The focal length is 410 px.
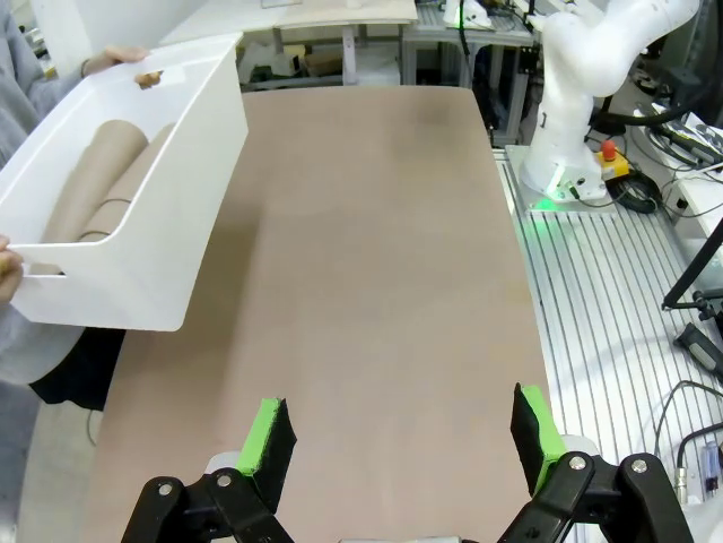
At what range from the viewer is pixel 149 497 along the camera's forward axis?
0.083 meters

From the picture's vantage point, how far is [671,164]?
796 mm

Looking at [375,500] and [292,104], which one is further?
[292,104]

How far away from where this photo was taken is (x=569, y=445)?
98 millimetres

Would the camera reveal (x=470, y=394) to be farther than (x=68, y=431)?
No

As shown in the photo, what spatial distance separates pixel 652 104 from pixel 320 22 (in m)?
1.374

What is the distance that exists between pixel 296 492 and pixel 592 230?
78.6 centimetres

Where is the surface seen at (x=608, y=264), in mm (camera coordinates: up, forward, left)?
(34, 754, -513)

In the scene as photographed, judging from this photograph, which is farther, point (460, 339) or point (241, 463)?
point (460, 339)

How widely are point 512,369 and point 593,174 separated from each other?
589 millimetres

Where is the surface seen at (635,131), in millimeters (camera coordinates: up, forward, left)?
(406, 897, -744)

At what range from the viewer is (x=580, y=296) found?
713 millimetres

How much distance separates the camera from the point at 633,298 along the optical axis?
0.704m

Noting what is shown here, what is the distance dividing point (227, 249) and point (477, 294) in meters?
0.393

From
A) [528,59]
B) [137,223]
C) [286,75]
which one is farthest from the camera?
[286,75]

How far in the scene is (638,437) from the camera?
1.782 feet

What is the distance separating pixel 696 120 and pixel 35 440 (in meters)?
2.735

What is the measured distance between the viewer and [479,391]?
479 mm

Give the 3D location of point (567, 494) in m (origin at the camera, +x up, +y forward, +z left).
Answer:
(-0.049, 0.077, -0.047)

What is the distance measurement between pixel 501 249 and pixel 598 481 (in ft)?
1.833

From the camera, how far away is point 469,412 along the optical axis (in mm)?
466

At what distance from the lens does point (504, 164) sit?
0.956 m

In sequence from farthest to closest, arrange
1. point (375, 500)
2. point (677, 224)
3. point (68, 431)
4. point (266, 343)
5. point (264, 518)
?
point (68, 431) → point (677, 224) → point (266, 343) → point (375, 500) → point (264, 518)
